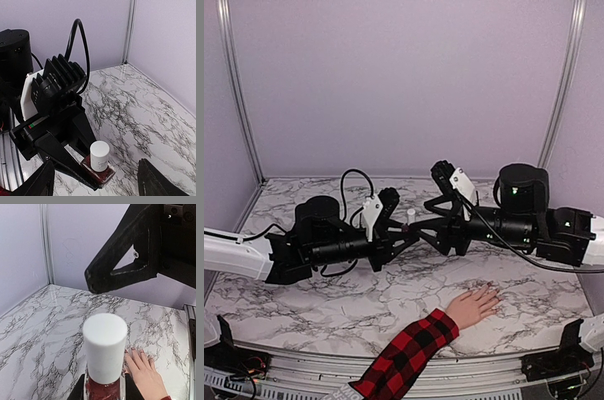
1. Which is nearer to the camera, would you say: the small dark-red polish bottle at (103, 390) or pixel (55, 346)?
The small dark-red polish bottle at (103, 390)
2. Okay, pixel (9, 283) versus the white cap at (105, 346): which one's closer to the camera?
The white cap at (105, 346)
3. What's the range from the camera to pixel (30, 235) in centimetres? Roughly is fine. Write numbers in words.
Sixty-four centimetres
